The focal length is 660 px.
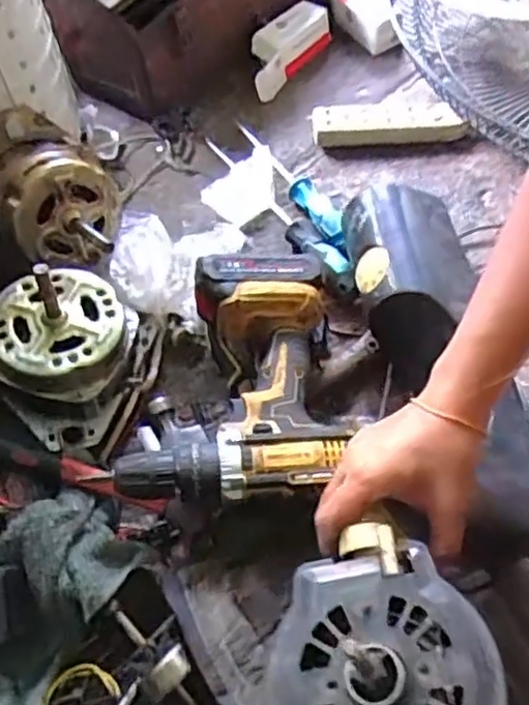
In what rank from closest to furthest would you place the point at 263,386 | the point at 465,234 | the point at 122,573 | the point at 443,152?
the point at 122,573, the point at 263,386, the point at 465,234, the point at 443,152

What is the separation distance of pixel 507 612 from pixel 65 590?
1.108 ft

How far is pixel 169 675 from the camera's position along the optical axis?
469 millimetres

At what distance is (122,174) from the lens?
79.6 centimetres

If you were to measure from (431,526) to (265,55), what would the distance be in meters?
0.677

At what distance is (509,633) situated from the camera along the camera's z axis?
49.2cm

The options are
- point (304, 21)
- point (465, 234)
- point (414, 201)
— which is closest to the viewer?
point (414, 201)

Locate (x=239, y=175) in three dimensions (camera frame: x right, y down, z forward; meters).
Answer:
(-0.029, -0.206, 0.773)

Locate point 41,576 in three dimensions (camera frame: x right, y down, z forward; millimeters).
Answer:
(-167, 168, 492)

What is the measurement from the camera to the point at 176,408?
0.634m

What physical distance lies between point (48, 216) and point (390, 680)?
1.631 ft

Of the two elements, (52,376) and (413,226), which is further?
(413,226)

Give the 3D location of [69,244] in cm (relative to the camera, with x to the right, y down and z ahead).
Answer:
(-19.2, -10.6, 65.5)

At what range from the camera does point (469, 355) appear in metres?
0.403

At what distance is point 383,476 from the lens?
15.86 inches

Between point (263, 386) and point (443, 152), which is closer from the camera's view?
point (263, 386)

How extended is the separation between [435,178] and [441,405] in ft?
1.404

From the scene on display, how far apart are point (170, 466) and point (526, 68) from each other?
2.090 feet

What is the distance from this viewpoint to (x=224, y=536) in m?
0.559

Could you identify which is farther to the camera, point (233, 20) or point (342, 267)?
point (233, 20)

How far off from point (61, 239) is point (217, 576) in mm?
352

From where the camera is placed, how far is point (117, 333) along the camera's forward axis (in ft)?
1.887

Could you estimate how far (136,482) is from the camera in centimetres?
50.2
